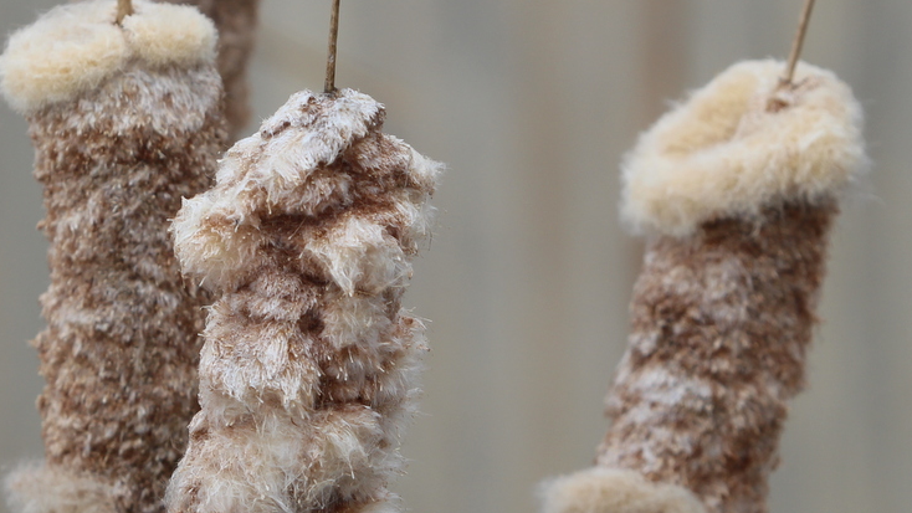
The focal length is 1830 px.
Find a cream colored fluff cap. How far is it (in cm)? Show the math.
Pixel: (743, 149)
Opposite edges: (624, 194), (859, 107)
Apparent size = √((859 − 624)² + (194 − 107)²) = 251 px
True size ≈ 4.7 cm
Distance from the camera = focal length × true size ÷ apparent size = 1830 × 4.7 ÷ 251 = 34.3 cm
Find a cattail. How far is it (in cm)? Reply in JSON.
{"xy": [113, 296], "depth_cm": 31.5}
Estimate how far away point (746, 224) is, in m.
0.35
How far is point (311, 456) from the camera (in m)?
0.28
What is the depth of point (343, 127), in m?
0.28
